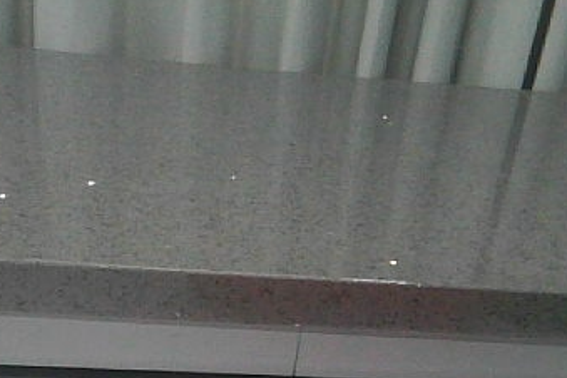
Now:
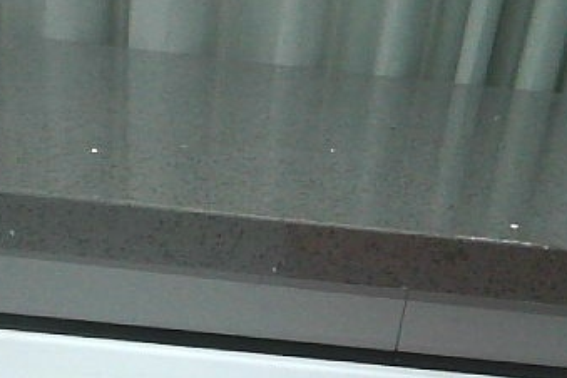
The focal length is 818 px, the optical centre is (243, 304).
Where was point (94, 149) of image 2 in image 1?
[2, 194]
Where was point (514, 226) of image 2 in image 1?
[393, 262]
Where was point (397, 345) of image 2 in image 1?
[294, 371]
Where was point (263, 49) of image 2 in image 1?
[170, 48]
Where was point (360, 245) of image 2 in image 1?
[254, 289]
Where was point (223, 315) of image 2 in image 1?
[133, 354]
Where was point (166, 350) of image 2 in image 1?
out of view
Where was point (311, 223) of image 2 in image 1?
[209, 272]
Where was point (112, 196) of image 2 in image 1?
[21, 254]
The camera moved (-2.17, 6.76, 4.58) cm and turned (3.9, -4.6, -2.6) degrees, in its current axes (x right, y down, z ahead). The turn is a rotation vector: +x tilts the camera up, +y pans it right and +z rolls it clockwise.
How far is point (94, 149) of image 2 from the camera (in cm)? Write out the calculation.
Same point in image 1: (2, 194)
Lens distortion: small
Without the rotation = (2, 194) rotated by (-3.9, 4.6, 2.6) degrees = (77, 243)
Disparity in y = 243 - 149 = 94 px
Pixels from centre = 243 - 304 = -61 px
Depth = (focal length × move down - pixels from centre × move ahead) / disparity = (818 × 6.76 - (-61) × 4.58) / 94 = (5529.68 - (-279.38)) / 94 = 5809.06 / 94 = 61.8 cm
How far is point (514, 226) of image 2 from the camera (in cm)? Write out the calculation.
Same point in image 1: (393, 262)
Lens distortion: small
Without the rotation = (393, 262) rotated by (-3.9, 4.6, 2.6) degrees = (462, 326)
Disparity in y = 326 - 226 = 100 px
Pixels from centre = 326 - 304 = 22 px
Depth = (focal length × move down - pixels from centre × move ahead) / disparity = (818 × 6.76 - 22 × 4.58) / 100 = (5529.68 - 100.76) / 100 = 5428.92 / 100 = 54.3 cm
